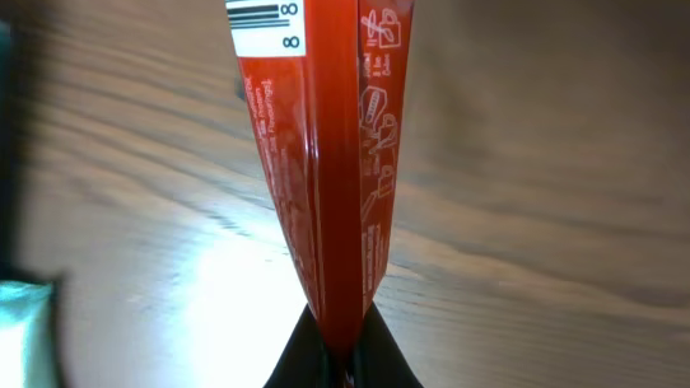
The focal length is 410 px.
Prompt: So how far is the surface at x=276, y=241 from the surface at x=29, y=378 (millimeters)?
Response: 171 millimetres.

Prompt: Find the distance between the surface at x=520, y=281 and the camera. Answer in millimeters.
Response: 233 millimetres.

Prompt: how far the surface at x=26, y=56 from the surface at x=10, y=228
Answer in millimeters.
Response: 105 millimetres.

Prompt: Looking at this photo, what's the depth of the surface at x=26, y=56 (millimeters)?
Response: 228 millimetres.

